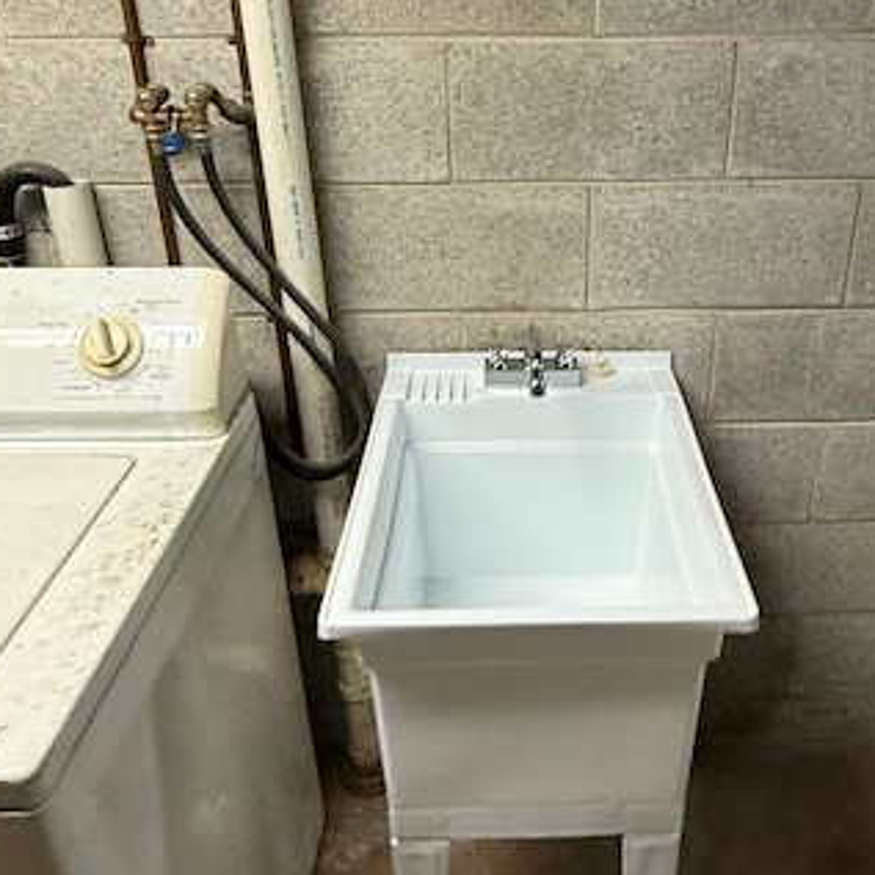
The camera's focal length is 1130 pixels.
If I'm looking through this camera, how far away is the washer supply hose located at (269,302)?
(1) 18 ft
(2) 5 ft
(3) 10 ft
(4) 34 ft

(2) 5 ft

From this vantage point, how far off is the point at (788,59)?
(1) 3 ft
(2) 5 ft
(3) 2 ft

(2) 5 ft

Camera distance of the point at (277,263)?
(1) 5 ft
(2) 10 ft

(1) 5 ft

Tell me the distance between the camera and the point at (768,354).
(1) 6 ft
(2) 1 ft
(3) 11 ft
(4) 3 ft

(1) 6 ft

